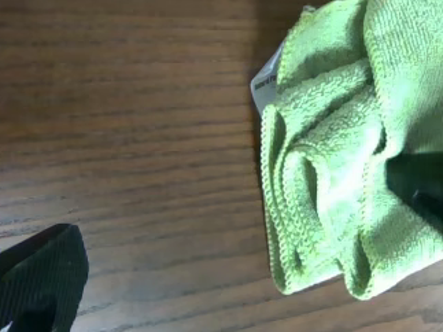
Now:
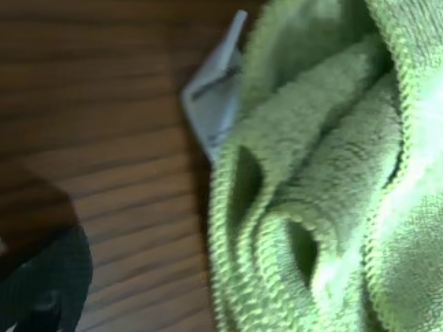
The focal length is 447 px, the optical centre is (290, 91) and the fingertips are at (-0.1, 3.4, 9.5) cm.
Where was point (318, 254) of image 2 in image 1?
[316, 178]
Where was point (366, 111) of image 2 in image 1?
[358, 99]
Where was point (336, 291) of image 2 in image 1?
[338, 220]
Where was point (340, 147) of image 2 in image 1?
[336, 118]
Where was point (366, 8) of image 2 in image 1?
[363, 37]
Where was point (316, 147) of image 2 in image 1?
[322, 118]
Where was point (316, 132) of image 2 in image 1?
[323, 109]
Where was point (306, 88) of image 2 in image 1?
[320, 81]
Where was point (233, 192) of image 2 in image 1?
[272, 142]
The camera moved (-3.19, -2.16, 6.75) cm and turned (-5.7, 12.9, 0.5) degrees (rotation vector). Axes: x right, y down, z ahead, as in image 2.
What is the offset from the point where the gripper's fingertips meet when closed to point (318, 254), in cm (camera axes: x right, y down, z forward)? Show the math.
In image 1: (316, 178)
Lens distortion: small
With the camera's turn undone = (316, 178) rotated by (5.7, -12.9, -0.5) degrees = (215, 133)
Disparity in y = 133 - 254 = -121 px
Pixels from centre = 133 - 91 = 42 px
Depth = (focal length * move down - pixels from centre * move ahead) / disparity = (447 * (-2.16) - 42 * 6.75) / (-121) = (-965.52 - 283.5) / (-121) = -1249.02 / (-121) = 10.3 cm
Right of the camera = (x - centre x) * depth / focal length = (318 - 290) * 10.3 / 447 = 0.6 cm
Down from the camera = (y - centre y) * depth / focal length = (254 - 91) * 10.3 / 447 = 3.8 cm
From the fingertips = (right, down, depth) - fingertips = (0.6, 3.8, 10.3) - (-0.1, 3.4, 9.5) = (0.7, 0.4, 0.8) cm
Between the fingers? maybe
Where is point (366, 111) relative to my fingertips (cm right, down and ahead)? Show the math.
In image 1: (358, 99)
Lens distortion: small
With the camera's turn undone = (358, 99) rotated by (5.7, -12.9, -0.5) degrees = (257, 54)
Disparity in x = 257 - 366 = -109 px
Pixels from centre = 257 - 290 = -33 px
Depth = (focal length * move right - pixels from centre * move ahead) / disparity = (447 * (-3.19) - (-33) * 6.75) / (-109) = (-1425.93 - (-222.75)) / (-109) = -1203.18 / (-109) = 11.0 cm
Right of the camera = (x - centre x) * depth / focal length = (366 - 290) * 11.0 / 447 = 1.9 cm
Down from the camera = (y - centre y) * depth / focal length = (111 - 91) * 11.0 / 447 = 0.5 cm
From the fingertips = (right, down, depth) - fingertips = (1.9, 0.5, 11.0) - (-0.1, 3.4, 9.5) = (2.0, -2.9, 1.5) cm
Between the fingers? no
